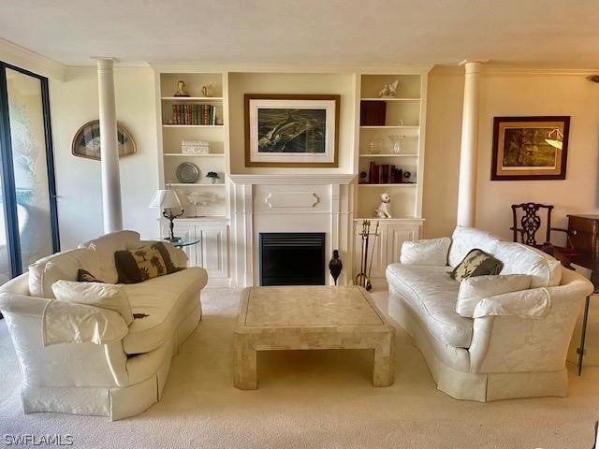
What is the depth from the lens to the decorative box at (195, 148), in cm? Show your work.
Edge pixels: (180, 147), (209, 147)
True span across the line of sight ≈ 33.3 cm
Apparent span = 209 - 180 = 29 px
Focal length ≈ 430 px
Distance from the camera = focal length · true span / apparent span = 430 · 33.3 / 29 = 493.8 cm
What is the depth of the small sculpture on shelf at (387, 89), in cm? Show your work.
Edge pixels: (379, 92), (397, 92)
True span across the line of sight ≈ 20.4 cm
Apparent span = 397 - 379 = 18 px
Distance from the camera = focal length · true span / apparent span = 430 · 20.4 / 18 = 487.3 cm
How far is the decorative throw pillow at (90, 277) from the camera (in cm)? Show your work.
Edge pixels: (76, 280), (103, 281)
True span across the line of sight ≈ 18.0 cm
Apparent span = √((103 - 76)² + (281 - 280)²) = 27 px
Distance from the camera = focal length · true span / apparent span = 430 · 18.0 / 27 = 286.7 cm
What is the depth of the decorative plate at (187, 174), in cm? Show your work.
Edge pixels: (175, 172), (200, 172)
True span across the line of sight ≈ 28.7 cm
Apparent span = 200 - 175 = 25 px
Distance from the camera = focal length · true span / apparent span = 430 · 28.7 / 25 = 493.6 cm
